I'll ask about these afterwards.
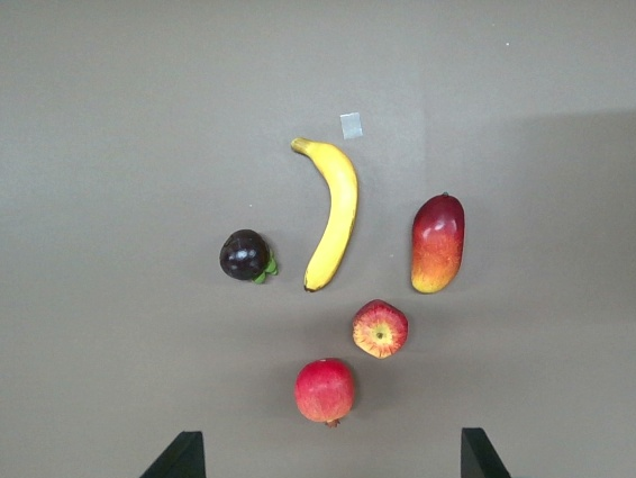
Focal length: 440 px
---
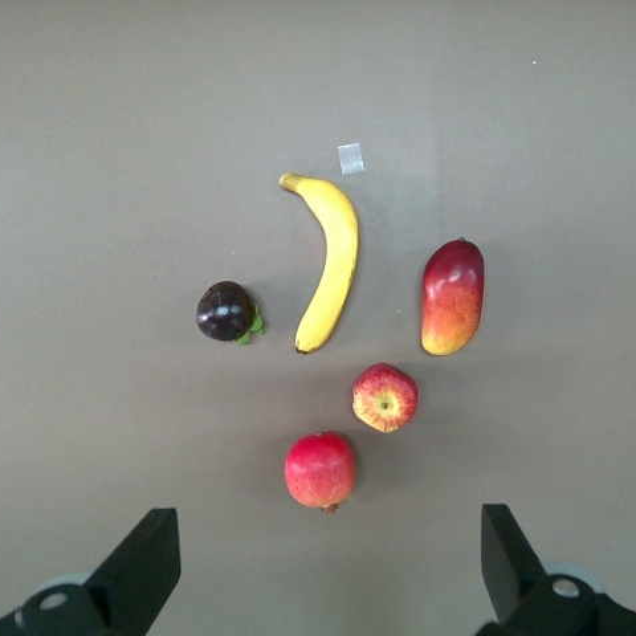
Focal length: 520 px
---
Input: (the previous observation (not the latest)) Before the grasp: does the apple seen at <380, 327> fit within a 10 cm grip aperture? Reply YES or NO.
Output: YES
